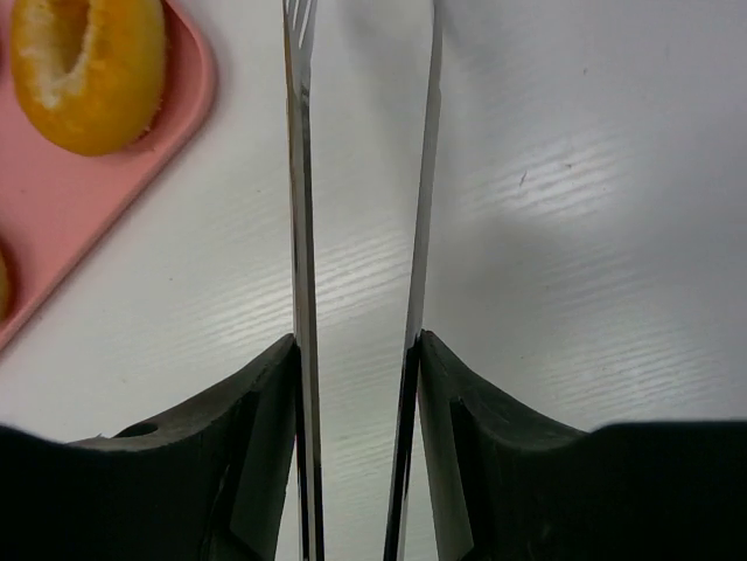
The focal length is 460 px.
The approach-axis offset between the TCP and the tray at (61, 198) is 129 millimeters.
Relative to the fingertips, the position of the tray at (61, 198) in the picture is higher.
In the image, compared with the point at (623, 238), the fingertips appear lower.
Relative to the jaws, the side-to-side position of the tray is 178 millimeters left.
